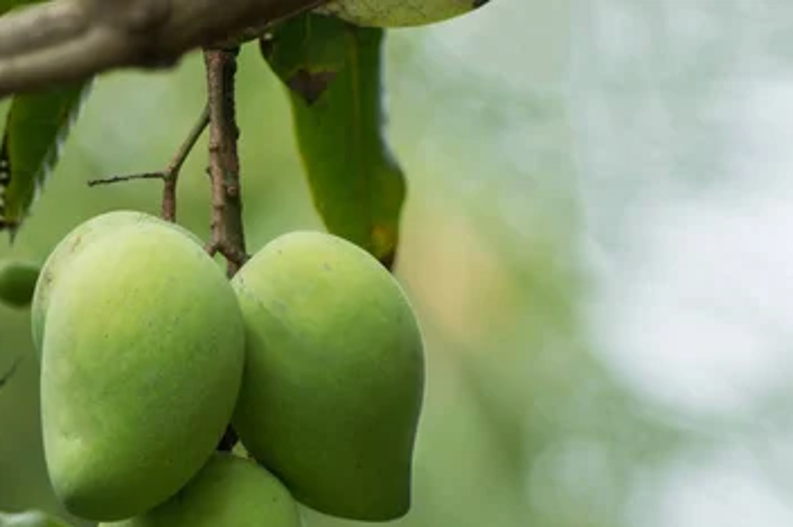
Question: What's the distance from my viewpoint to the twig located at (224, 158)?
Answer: 37.2in

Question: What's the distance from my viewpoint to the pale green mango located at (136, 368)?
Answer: 33.3in

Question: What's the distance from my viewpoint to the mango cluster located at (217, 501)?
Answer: 34.5in

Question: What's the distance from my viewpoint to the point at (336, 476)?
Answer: 35.2in

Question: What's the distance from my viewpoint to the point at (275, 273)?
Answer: 35.4in

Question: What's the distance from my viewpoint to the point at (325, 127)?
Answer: 47.3in

